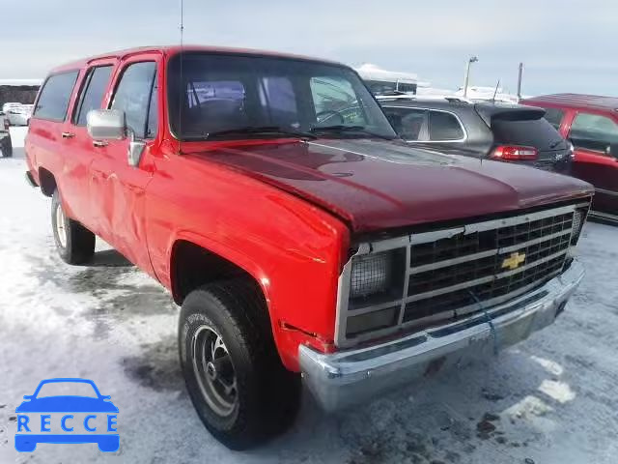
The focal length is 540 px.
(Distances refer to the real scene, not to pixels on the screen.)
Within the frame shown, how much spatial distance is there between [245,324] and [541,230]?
1567mm

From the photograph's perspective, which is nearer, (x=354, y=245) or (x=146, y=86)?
(x=354, y=245)

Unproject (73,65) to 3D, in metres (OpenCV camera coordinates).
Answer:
(-2.13, -1.51, 4.90)

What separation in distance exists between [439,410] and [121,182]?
237cm

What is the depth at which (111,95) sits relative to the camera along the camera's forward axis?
3.86 meters

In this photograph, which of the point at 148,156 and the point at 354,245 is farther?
the point at 148,156

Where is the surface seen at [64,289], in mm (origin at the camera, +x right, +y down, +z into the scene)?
(-2086, 490, 4609)

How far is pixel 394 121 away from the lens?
23.3ft

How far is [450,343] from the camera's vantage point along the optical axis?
2.28 meters

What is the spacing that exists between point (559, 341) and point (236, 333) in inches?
104

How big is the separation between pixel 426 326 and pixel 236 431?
1042mm

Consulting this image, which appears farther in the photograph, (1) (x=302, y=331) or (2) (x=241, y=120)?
(2) (x=241, y=120)

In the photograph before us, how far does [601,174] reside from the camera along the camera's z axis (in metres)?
7.45

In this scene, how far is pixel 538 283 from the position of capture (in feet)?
9.71

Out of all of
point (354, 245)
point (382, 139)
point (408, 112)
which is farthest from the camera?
point (408, 112)

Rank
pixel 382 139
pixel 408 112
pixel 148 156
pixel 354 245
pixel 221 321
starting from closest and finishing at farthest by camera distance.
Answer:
pixel 354 245
pixel 221 321
pixel 148 156
pixel 382 139
pixel 408 112

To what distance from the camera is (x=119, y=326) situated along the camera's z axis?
13.0 ft

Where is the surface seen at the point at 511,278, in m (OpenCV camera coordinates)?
(1.01, 0.23, 2.69)

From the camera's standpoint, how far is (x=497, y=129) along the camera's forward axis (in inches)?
248

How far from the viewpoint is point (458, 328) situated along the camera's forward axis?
94.0 inches

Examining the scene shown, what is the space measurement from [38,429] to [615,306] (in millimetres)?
4430

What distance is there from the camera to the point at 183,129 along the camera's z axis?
3.05 m

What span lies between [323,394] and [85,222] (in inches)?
117
